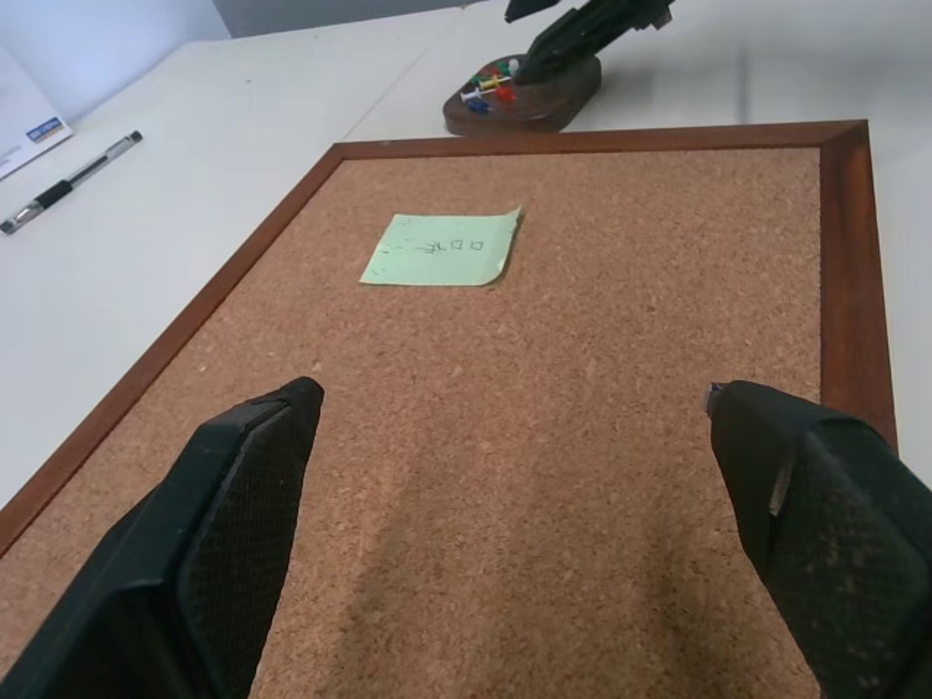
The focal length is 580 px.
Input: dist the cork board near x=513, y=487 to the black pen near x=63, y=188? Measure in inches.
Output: ~19.7 inches
